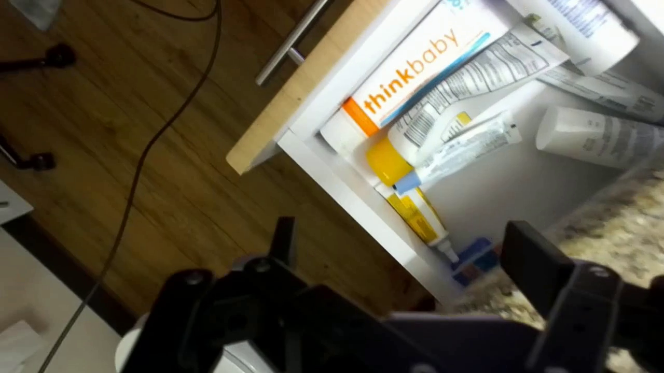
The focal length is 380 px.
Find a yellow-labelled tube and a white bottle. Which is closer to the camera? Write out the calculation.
Yellow-labelled tube: pixel (417, 215), depth ≈ 34.3 cm
White bottle: pixel (596, 137), depth ≈ 28.2 cm
Comparison: 28.2 < 34.3
Answer: white bottle
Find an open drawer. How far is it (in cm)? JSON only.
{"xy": [375, 234], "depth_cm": 30.6}
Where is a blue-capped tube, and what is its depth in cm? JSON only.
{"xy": [467, 149], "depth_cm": 32.8}
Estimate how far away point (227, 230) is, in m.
1.320
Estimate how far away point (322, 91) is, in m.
0.288
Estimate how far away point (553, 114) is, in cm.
29.5
